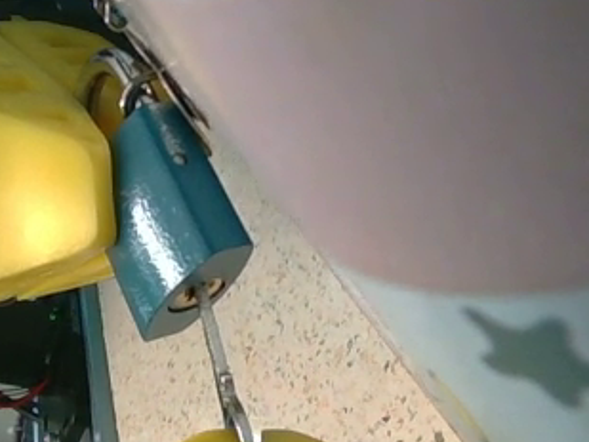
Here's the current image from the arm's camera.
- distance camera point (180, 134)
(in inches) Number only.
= 4.0
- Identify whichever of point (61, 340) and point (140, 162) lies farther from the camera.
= point (61, 340)
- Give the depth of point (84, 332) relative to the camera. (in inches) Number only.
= 20.5
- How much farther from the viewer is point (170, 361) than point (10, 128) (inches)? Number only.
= 10.5
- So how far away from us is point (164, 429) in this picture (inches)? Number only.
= 14.1
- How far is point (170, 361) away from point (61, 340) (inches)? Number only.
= 7.5
